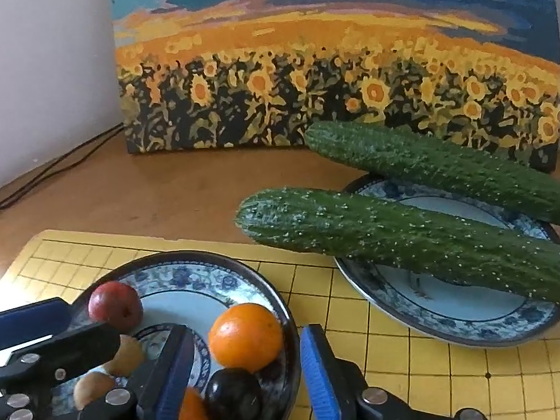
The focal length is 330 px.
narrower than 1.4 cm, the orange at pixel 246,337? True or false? False
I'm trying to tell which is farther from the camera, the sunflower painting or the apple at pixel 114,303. The sunflower painting
